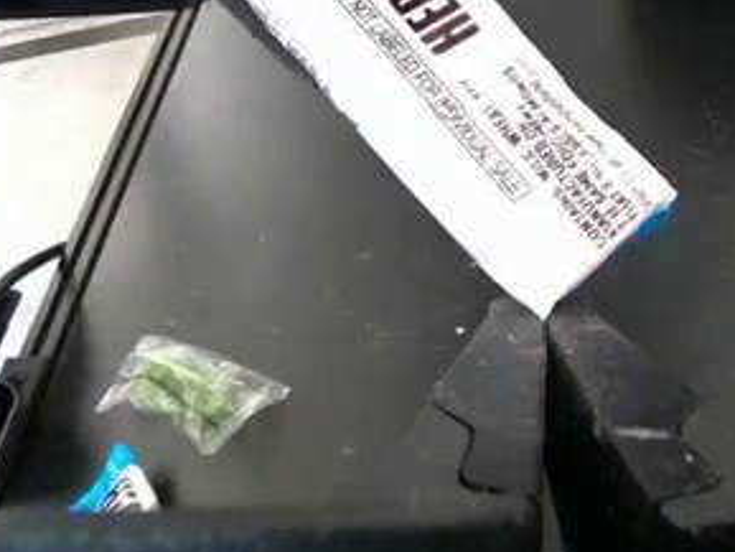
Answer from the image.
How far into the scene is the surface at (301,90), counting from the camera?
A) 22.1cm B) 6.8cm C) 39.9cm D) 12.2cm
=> C
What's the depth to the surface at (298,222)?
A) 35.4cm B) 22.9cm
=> A
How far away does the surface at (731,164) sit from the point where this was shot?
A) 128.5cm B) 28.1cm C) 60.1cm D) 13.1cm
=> B
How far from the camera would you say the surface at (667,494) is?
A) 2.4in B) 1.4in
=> A
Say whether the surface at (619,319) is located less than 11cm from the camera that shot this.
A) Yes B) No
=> B
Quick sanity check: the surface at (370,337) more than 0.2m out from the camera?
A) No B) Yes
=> B
